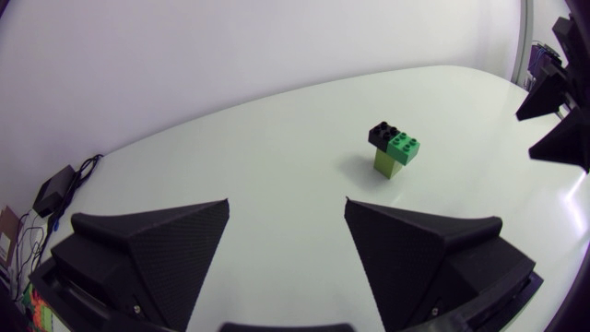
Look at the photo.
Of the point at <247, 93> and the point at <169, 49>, the point at <169, 49> is higher.
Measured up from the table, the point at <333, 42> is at 97 mm.
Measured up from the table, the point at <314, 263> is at 0 mm.
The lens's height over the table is 221 mm.
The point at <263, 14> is 192 mm above the table.
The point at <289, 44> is 110 mm above the table.
